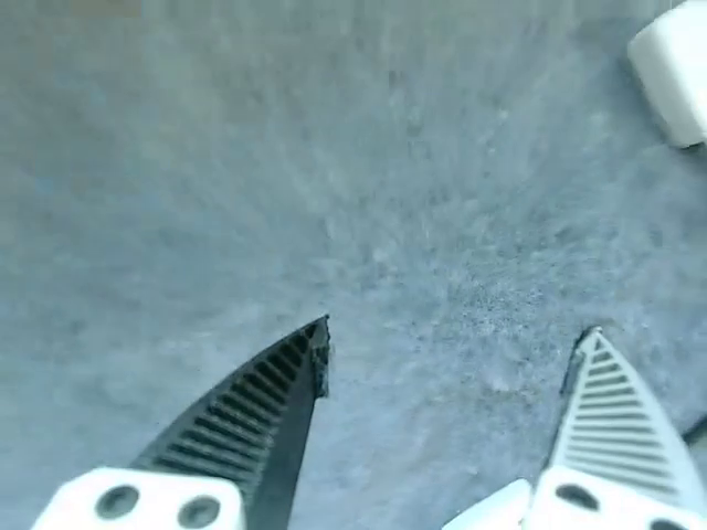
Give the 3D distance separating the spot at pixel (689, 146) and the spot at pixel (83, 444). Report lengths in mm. About 323 mm
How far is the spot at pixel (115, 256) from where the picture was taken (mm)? About 259 mm
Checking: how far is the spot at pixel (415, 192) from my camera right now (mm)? About 230 mm
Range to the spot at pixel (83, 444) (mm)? About 267 mm
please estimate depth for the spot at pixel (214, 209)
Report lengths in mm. About 248 mm
